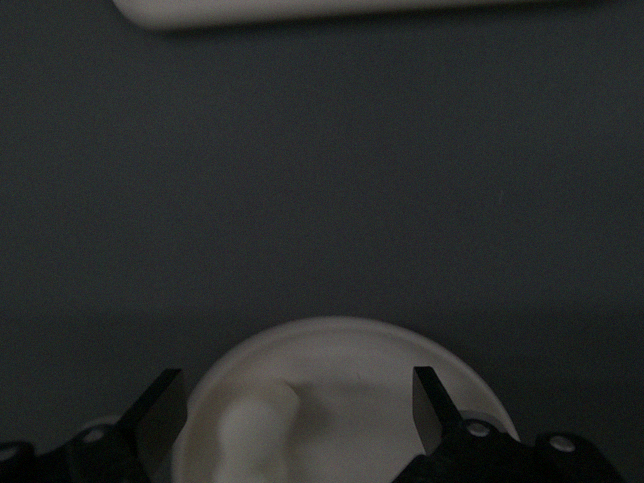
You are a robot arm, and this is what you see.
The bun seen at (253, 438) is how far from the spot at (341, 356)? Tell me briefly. Straight line: 6.6 centimeters.
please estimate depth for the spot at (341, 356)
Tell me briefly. 23.4 centimeters from the camera.
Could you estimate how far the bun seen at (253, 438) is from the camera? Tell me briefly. Depth: 21.0 centimeters.
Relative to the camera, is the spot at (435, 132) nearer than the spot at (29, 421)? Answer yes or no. yes
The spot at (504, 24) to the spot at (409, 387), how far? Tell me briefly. Roughly 21.3 centimeters in a straight line.
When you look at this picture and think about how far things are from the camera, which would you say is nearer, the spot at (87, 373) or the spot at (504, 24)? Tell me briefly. The spot at (504, 24) is in front.
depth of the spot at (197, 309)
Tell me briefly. 24.9 centimeters.
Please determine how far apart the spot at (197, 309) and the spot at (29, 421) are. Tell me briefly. Best guess: 14.9 centimeters.
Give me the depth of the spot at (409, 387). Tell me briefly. The depth is 23.2 centimeters.
